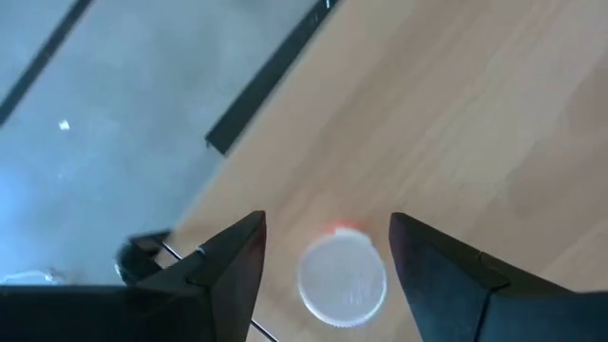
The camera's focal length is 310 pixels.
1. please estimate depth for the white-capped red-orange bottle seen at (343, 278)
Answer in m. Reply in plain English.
The range from the camera to the white-capped red-orange bottle seen at (343, 278) is 0.087 meters.
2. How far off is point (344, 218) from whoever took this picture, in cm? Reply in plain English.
In camera coordinates, point (344, 218) has a depth of 14.7 centimeters.
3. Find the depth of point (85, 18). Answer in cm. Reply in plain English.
The distance from the camera to point (85, 18) is 65.2 centimeters.
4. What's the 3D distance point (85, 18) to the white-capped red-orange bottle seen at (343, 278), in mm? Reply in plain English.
Between point (85, 18) and the white-capped red-orange bottle seen at (343, 278), the distance is 826 millimeters.
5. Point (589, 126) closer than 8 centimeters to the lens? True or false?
False.
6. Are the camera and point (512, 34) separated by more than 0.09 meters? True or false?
True.
